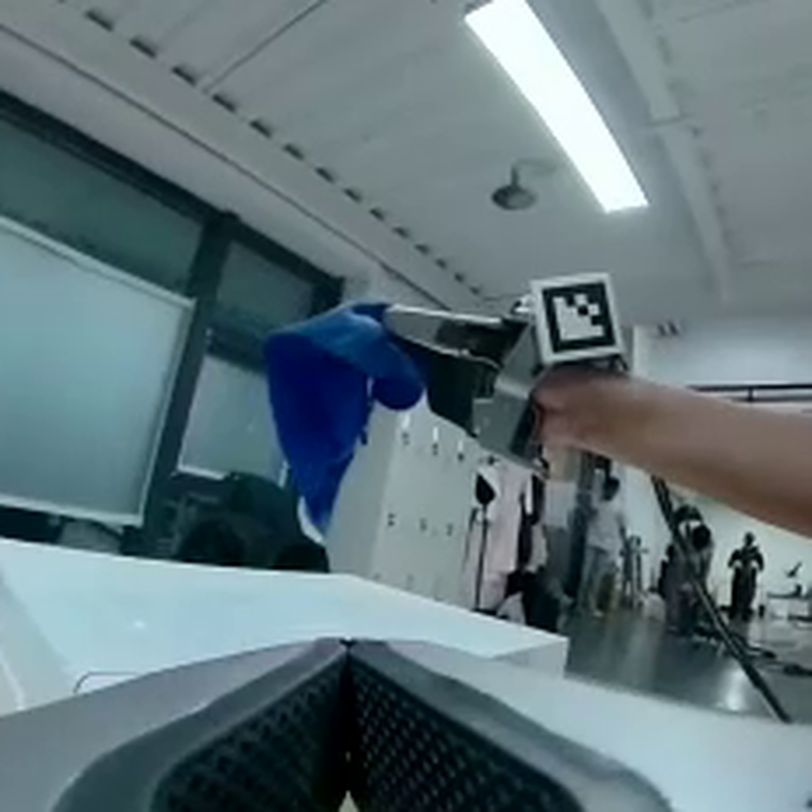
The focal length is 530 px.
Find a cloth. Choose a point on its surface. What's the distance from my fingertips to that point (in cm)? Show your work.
Where the fingertips would meet: pixel (384, 628), depth ≈ 11.0 cm
Cloth: pixel (334, 362), depth ≈ 45.6 cm
Forward = object depth - fingertip depth = 45.6 - 11.0 = 34.6 cm
Right of the fingertips ≈ -2.0 cm
Down from the fingertips ≈ -7.3 cm
Straight-line distance = sqrt(forward^2 + right^2 + down^2) = sqrt(34.6^2 + (-2.0)^2 + (-7.3)^2) = 35.4 cm
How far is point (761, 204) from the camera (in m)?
2.355
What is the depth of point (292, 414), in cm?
46.2
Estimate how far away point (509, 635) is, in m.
0.484
